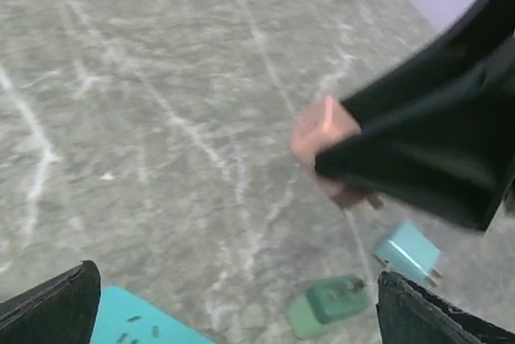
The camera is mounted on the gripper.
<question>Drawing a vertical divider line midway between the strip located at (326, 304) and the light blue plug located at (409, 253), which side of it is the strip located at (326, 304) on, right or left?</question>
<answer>left</answer>
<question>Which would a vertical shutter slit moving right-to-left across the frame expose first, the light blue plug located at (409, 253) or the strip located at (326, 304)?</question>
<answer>the light blue plug</answer>
